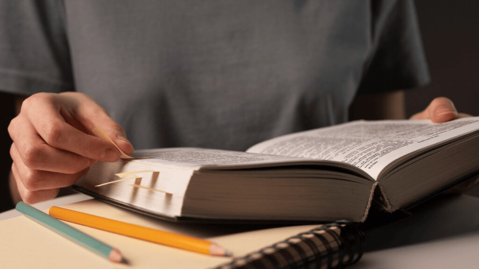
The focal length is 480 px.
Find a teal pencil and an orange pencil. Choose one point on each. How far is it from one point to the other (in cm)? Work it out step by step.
Teal pencil: pixel (70, 232), depth ≈ 38.0 cm
Orange pencil: pixel (140, 232), depth ≈ 36.9 cm
Gap across the image ≈ 5.9 cm
Depth gap = 38.0 - 36.9 = 1.1 cm
Straight-line distance = √(gap across the image² + depth gap²) = √(5.9² + 1.1²) = 6.0 cm
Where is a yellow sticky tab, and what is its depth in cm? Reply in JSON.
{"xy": [118, 180], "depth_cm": 41.8}
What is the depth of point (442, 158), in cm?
48.2
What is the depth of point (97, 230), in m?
0.400
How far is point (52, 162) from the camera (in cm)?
47.9
